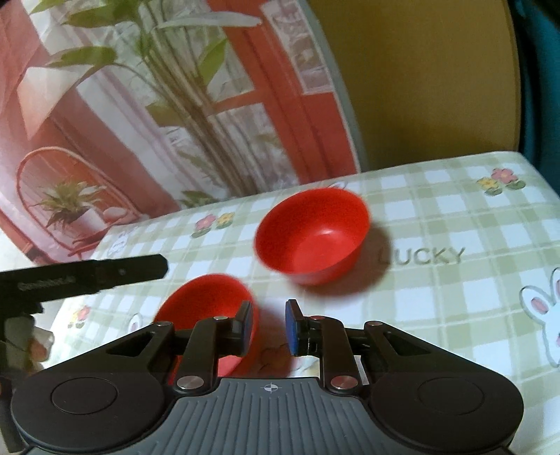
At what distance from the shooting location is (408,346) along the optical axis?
2.82 inches

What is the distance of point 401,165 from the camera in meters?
0.346

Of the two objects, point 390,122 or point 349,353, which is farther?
point 390,122

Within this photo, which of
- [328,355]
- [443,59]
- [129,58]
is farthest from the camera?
[129,58]

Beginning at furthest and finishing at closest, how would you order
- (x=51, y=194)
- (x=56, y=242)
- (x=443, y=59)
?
1. (x=56, y=242)
2. (x=51, y=194)
3. (x=443, y=59)

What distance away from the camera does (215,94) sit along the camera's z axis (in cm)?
34.2

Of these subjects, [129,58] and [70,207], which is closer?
[129,58]

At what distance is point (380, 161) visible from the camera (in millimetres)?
382

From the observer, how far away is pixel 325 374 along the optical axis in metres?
0.060

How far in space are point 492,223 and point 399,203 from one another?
119 mm

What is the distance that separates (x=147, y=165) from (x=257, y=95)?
0.277 m

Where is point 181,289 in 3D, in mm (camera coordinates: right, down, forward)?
(-90, 46, 255)

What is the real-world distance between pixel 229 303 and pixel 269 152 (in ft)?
0.869

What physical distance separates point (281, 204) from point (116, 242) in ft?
1.520

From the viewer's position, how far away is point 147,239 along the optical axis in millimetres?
484

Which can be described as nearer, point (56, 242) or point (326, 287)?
point (326, 287)

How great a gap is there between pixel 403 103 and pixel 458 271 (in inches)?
10.03

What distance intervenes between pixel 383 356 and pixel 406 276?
0.599 feet

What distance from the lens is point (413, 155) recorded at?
361 millimetres

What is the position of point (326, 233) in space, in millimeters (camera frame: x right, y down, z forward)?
(64, -13, 292)

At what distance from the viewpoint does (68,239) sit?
0.689 meters

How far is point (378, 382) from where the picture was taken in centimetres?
5.4

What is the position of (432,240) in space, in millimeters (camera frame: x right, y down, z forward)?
(168, -5, 231)
